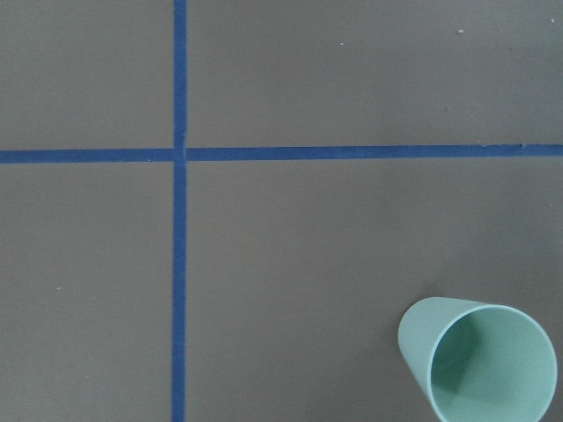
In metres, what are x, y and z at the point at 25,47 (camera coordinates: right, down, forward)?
(-0.193, -0.125, 0.306)

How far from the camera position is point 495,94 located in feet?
1.059

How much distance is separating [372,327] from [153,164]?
8.23 inches

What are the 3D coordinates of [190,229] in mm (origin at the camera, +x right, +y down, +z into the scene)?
(-69, 12, 310)

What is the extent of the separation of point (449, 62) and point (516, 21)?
6.6 centimetres

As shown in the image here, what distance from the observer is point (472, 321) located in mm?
305

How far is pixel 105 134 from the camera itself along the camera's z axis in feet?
1.010

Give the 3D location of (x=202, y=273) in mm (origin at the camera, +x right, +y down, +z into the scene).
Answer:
(-60, 46, 310)

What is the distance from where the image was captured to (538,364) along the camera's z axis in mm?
249

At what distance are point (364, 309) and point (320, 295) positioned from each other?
0.118 feet

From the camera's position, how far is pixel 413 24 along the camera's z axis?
32.1 centimetres

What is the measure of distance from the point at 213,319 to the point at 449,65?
27.0 centimetres

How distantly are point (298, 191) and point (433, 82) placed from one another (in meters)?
0.137

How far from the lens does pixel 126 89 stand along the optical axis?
12.17 inches

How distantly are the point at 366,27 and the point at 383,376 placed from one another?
0.893ft

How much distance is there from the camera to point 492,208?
32.1cm

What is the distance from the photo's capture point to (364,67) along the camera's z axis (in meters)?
0.318

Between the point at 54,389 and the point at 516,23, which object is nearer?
the point at 54,389

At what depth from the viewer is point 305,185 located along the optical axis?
0.315 m
